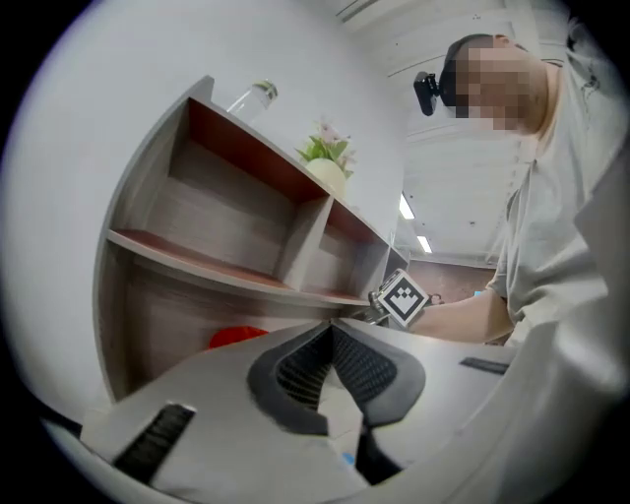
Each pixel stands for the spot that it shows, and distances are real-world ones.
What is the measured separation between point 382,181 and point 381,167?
0.07 meters

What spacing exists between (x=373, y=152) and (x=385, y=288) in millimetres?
683

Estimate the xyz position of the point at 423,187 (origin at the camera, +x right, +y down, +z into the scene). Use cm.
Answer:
(164.6, -98.0, 202.3)

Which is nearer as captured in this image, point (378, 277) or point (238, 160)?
point (238, 160)

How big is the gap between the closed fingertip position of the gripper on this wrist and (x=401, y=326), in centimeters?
15.7

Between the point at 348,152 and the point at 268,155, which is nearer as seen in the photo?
the point at 268,155

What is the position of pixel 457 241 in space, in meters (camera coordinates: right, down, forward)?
(3.627, -0.172, 3.157)

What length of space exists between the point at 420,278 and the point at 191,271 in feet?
18.77

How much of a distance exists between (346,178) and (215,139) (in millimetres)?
342

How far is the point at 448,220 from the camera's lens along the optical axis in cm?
254.2

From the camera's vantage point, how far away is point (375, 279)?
19.14 inches

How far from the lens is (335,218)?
40.3 centimetres

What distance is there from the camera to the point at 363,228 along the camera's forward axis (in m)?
0.42

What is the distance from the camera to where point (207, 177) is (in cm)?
24.3

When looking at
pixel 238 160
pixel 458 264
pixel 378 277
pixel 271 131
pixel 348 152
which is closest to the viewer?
pixel 238 160

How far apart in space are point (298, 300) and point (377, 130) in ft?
2.94

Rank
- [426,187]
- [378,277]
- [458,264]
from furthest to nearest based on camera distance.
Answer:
1. [458,264]
2. [426,187]
3. [378,277]

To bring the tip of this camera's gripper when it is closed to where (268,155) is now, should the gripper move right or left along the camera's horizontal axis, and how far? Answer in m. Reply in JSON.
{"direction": "left", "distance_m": 0.098}

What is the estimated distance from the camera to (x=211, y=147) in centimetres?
22.0

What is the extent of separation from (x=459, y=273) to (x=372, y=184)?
5467mm

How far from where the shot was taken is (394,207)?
809 mm

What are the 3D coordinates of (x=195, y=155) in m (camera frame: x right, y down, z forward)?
(-0.256, -0.189, 0.217)

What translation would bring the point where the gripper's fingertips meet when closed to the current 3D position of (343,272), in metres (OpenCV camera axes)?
(0.070, 0.034, 0.422)

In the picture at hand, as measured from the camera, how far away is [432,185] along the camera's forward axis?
189.9 centimetres

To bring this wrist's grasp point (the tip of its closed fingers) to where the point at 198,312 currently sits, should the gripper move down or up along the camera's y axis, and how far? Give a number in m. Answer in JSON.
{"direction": "down", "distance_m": 0.084}

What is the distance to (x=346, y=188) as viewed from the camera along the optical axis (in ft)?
1.70

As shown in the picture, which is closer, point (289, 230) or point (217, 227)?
point (217, 227)
